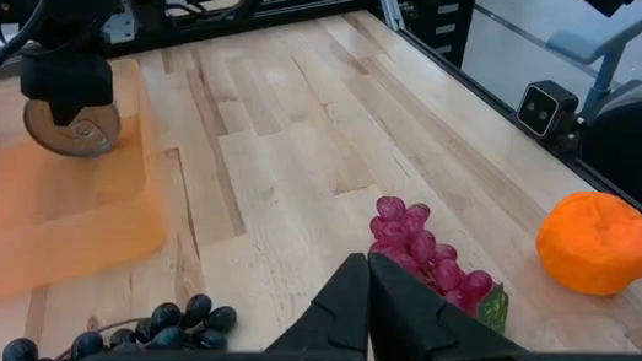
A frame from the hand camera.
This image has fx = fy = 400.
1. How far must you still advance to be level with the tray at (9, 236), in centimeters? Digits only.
14.9
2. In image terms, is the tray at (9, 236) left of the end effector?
Yes
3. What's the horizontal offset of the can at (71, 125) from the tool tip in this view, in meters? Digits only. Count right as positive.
-0.281
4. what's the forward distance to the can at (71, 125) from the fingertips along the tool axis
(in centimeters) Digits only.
31.3
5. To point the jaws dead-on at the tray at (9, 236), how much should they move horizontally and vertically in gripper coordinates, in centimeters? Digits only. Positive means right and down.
[-23.4, 6.2]
